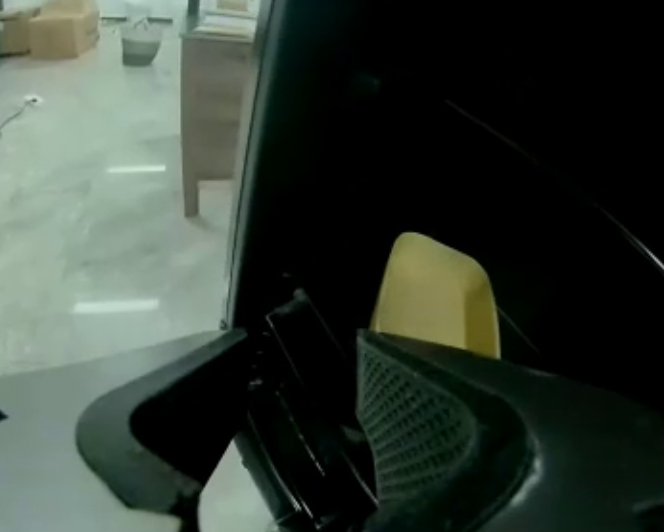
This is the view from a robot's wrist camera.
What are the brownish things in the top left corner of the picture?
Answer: They look like cardboard boxes sitting on the floor.
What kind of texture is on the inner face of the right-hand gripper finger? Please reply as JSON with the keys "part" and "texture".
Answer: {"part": "inner face of right gripper finger", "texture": "grid of small raised or recessed cells"}
From the camera's point of view, which is nearer: the container at (440, 294) or the spot at (221, 260)?
Answer: the container at (440, 294)
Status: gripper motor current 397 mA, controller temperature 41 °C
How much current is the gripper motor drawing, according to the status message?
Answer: 397 mA
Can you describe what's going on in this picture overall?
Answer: A dark two-sided gripper reaches in from the bottom of the view, with a yellow object just beyond it against a very dark surface. On the left is a bright room with a shiny, pale floor, a piece of wooden furniture, a bucket-like bin and some cardboard boxes.
